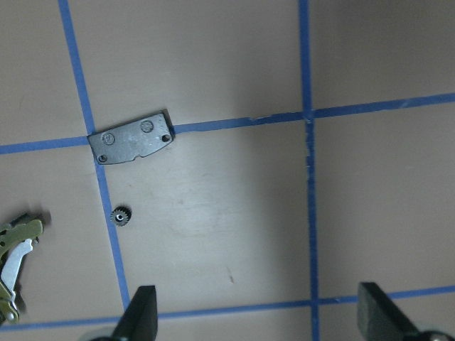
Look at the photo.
Input: How big is the sideways gap from the hand to the small dark toothed bearing gear, and which way, in inches? Leave out the unit. Use signs: + is left.
Output: +5.6
Input: how far ahead along the gripper direction is the small dark toothed bearing gear
(in inches) Leave out the unit.
Output: 9.0
